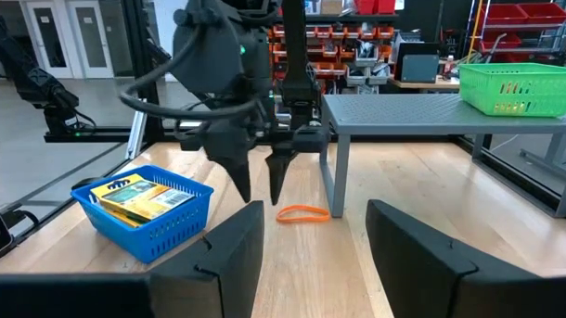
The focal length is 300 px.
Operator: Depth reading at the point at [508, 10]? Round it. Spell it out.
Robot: Three hundred forty-four centimetres.
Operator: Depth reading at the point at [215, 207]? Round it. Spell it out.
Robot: Forty-five centimetres.
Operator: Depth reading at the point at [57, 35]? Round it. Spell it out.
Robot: Four hundred seventeen centimetres.
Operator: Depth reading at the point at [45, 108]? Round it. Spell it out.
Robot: Seventy-two centimetres.
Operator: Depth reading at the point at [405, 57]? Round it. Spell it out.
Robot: Two hundred two centimetres.
